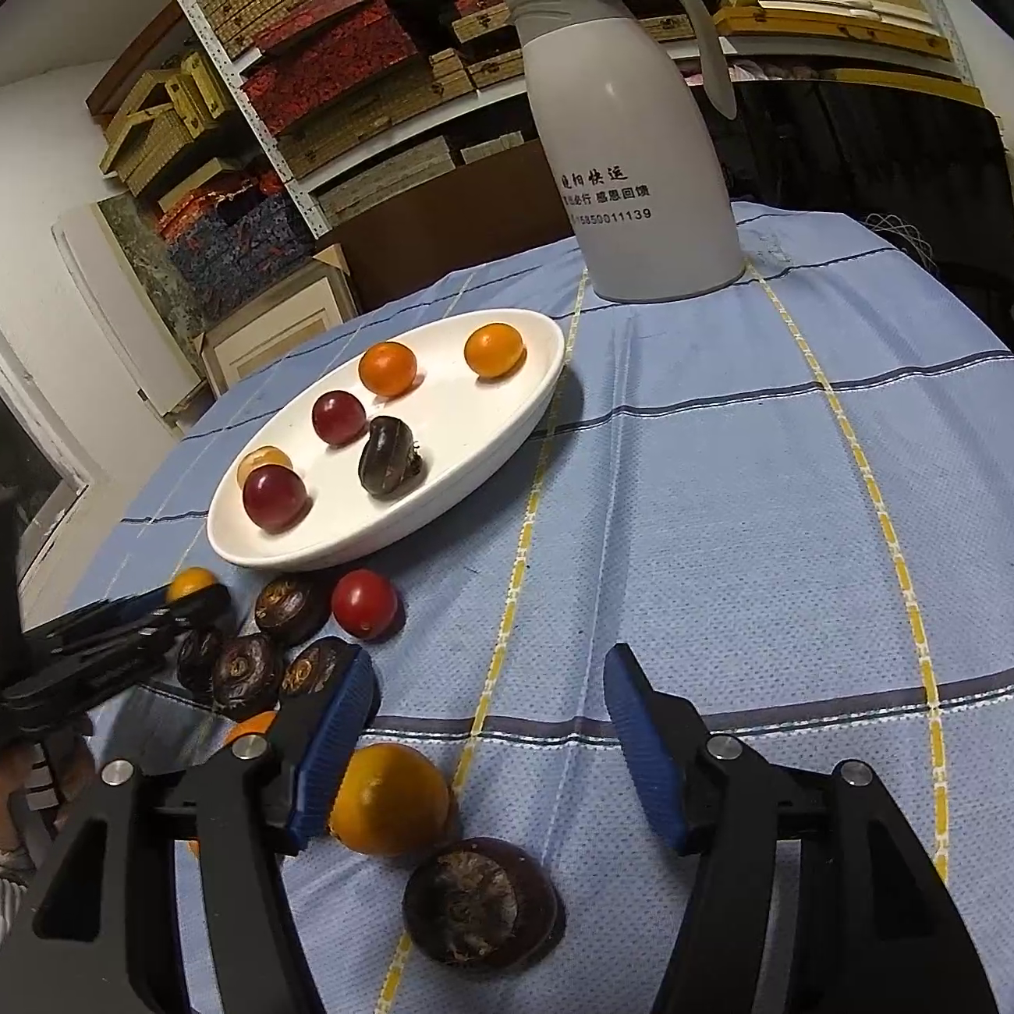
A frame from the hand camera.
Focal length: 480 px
1. A laser rangefinder at the camera fires one pulse that strikes both the smaller orange at (389, 364) and the red fruit at (363, 600). Does the reflection off the smaller orange at (389, 364) come back earlier?
No.
2. In 'the smaller orange at (389, 364) is ___ the camera than the red fruit at (363, 600)', which phrase, farther from or closer to, would make the sentence wrong?
Closer to.
